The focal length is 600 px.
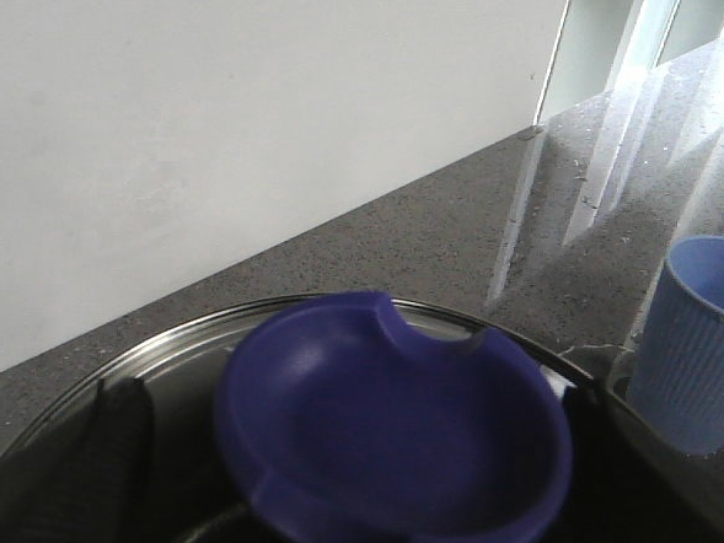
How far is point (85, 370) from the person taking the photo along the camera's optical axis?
13.96 inches

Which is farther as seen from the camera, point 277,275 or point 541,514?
point 277,275

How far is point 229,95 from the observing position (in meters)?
0.379

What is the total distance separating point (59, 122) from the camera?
1.013ft

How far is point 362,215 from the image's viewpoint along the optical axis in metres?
0.524

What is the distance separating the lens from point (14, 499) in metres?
0.069

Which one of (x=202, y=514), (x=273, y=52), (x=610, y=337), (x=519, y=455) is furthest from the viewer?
(x=610, y=337)

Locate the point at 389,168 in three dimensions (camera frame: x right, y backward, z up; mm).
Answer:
(25, -548, 93)

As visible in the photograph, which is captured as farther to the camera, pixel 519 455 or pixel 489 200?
pixel 489 200

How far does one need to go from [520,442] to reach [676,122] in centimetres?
78.7

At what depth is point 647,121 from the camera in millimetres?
763

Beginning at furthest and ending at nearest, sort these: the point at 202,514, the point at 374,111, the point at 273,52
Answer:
the point at 374,111 > the point at 273,52 > the point at 202,514

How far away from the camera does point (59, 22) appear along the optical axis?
287 millimetres

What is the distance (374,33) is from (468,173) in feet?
0.649

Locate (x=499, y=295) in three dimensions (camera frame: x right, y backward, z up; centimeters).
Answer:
(10.3, -45.7, -1.8)

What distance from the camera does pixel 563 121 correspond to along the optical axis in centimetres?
73.8

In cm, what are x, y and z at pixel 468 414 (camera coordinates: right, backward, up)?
(2.0, -11.7, -2.7)

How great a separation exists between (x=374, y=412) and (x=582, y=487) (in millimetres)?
39

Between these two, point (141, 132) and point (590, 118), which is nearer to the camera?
point (141, 132)

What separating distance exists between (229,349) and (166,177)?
0.216 m

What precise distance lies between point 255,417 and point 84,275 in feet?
0.965

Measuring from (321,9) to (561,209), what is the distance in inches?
11.55

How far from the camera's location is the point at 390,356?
126mm
